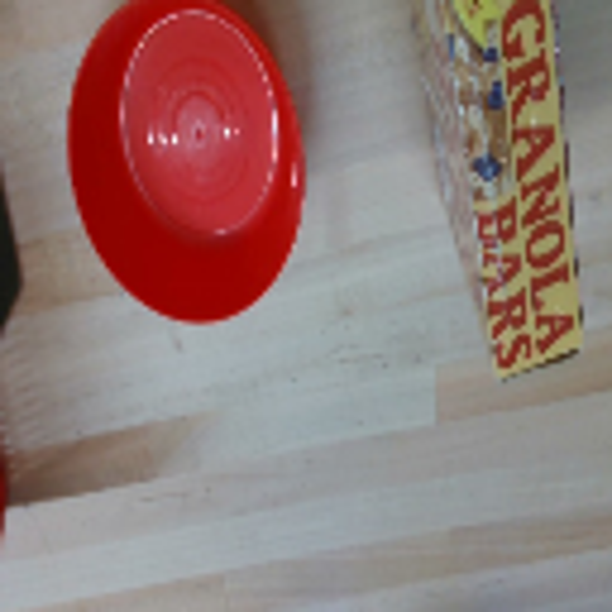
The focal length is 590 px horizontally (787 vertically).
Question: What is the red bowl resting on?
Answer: The red bowl is resting on a pale wooden surface.

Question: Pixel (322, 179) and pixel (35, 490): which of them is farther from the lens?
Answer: Pixel (35, 490)

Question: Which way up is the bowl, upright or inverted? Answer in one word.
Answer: Inverted

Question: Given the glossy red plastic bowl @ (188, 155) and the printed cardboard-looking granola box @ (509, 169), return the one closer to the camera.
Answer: The printed cardboard-looking granola box

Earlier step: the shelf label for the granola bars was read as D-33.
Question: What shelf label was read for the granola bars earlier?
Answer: D-33

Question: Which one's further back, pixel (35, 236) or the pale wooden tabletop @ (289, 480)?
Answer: The pale wooden tabletop @ (289, 480)

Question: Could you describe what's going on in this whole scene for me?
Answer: A glossy red bowl sits base-up on a light wood surface, with a yellow and red granola bars box to its right. Small parts of a dark object and something red show at the left edge. The lower part of the surface is mostly clear.

